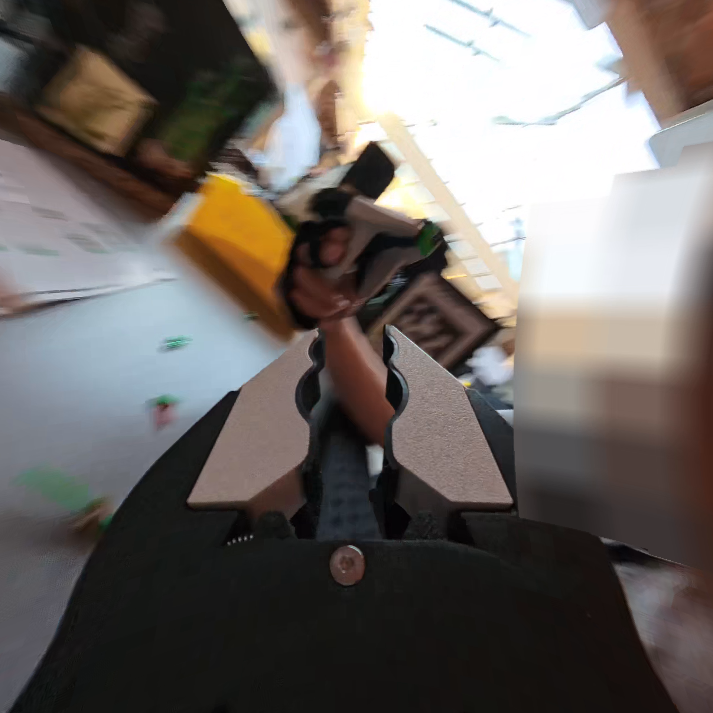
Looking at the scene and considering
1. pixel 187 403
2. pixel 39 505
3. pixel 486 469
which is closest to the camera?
pixel 486 469

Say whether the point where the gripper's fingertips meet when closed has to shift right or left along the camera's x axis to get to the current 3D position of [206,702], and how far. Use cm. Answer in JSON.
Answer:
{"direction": "left", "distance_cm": 1.8}

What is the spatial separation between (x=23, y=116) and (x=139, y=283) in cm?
20.7

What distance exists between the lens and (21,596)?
116 millimetres

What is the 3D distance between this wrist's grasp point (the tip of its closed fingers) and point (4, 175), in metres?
0.351

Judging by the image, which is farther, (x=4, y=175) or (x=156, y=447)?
(x=4, y=175)

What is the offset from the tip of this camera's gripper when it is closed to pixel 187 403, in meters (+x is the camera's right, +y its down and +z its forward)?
(-0.140, 0.053, 0.096)

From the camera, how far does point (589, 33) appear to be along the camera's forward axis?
6.060 ft

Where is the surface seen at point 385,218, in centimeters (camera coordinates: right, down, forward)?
(1.9, -8.8, 19.1)

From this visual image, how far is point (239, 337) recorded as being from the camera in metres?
0.395

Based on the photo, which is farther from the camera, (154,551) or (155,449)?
(155,449)

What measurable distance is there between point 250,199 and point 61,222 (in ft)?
1.448

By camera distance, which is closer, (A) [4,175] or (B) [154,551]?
(B) [154,551]

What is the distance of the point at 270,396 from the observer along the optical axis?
0.301ft

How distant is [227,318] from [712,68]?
306.7cm

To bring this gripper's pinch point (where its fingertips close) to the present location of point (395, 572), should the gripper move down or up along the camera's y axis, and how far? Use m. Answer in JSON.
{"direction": "down", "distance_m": 0.050}

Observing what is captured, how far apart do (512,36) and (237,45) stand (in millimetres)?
6488

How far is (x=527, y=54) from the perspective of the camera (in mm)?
4506

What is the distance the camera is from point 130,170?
15.74 inches

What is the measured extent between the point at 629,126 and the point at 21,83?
5.659m

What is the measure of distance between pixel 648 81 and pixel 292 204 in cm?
249.0

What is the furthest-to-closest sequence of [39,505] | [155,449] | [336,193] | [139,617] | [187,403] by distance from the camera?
[187,403], [336,193], [155,449], [39,505], [139,617]

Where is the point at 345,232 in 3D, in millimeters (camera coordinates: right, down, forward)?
(-8, -92, 221)

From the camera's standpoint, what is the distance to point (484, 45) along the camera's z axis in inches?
184.32

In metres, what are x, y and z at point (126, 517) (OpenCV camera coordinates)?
(-0.047, 0.033, 0.061)

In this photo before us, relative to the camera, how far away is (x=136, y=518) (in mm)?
61

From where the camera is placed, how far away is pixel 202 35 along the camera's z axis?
34.2cm
